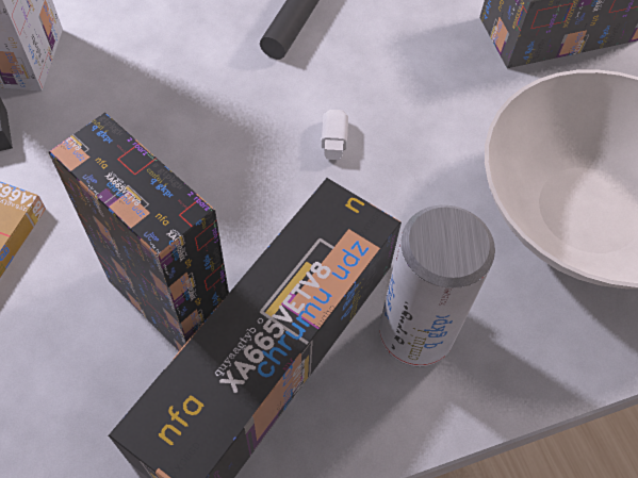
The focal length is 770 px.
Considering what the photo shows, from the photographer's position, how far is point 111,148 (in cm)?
42.0

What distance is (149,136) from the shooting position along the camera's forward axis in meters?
0.624

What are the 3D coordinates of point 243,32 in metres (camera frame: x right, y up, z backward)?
(-0.067, 0.184, -0.683)

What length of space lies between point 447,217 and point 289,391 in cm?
15.4

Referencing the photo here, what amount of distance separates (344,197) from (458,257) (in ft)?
0.388

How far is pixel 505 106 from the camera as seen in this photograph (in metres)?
0.575

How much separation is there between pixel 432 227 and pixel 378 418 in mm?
153

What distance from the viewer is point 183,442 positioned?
1.435ft

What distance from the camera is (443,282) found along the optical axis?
0.420 m

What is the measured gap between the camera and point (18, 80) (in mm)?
633

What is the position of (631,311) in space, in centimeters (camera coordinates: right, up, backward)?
(22.6, -5.2, -56.1)

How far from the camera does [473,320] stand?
0.553m

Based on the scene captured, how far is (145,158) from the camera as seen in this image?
1.371 ft
